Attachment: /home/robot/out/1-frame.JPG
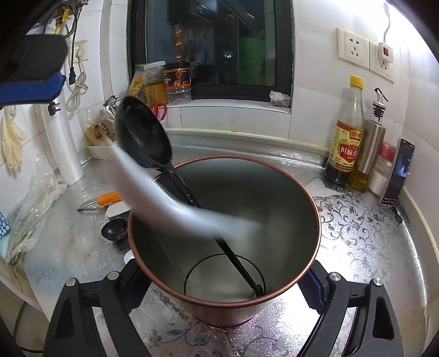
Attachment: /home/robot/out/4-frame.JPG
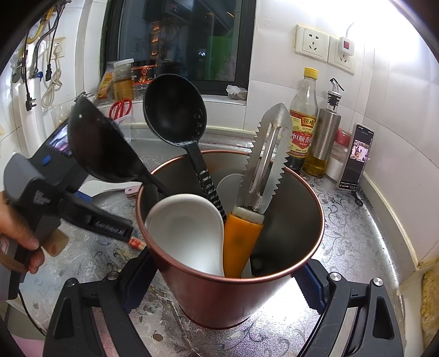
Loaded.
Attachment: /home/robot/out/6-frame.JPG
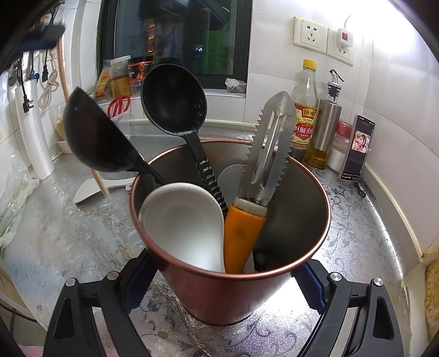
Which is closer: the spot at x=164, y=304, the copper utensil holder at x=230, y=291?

the copper utensil holder at x=230, y=291

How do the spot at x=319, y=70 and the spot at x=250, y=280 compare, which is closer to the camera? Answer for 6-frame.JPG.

the spot at x=250, y=280

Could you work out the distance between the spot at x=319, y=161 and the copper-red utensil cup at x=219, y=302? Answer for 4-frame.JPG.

0.40m

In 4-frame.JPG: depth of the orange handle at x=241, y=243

0.10m

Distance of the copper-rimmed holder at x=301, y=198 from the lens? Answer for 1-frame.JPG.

0.09m

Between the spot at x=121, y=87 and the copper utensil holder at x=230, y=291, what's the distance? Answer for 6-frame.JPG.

0.60m

